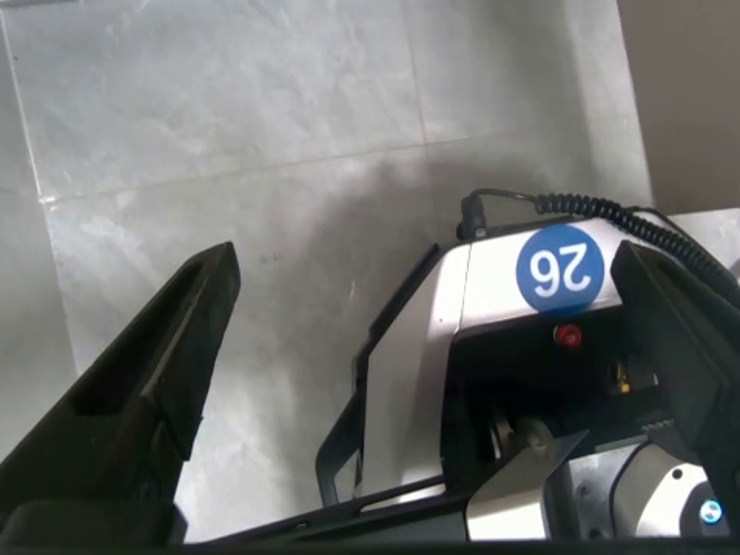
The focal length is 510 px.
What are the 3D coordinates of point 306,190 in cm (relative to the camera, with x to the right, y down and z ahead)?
(-9.1, -12.5, 73.0)

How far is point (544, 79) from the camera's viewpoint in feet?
2.423

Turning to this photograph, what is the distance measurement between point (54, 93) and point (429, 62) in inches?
20.29

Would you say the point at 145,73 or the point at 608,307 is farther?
the point at 145,73

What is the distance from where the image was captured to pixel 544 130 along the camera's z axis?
0.753 metres

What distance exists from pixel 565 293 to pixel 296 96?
17.81 inches

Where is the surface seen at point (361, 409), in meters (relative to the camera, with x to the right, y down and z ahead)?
(-0.009, 0.146, 0.559)

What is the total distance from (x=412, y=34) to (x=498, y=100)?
15.6cm

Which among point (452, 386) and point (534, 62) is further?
point (534, 62)

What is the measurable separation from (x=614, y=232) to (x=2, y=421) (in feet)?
2.313

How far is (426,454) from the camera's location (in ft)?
1.749

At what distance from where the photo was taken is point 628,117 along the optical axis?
0.762 metres

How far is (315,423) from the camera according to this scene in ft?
2.523

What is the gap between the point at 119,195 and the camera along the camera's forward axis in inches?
28.21

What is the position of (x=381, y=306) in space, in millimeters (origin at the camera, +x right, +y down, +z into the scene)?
(18, 43, 754)

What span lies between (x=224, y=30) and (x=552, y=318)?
22.50 inches

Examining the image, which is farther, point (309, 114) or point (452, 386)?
point (309, 114)

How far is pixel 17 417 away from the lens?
0.605m

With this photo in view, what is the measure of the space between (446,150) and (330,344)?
0.335m

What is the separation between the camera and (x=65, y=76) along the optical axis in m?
0.696

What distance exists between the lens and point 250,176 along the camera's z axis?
0.724 metres
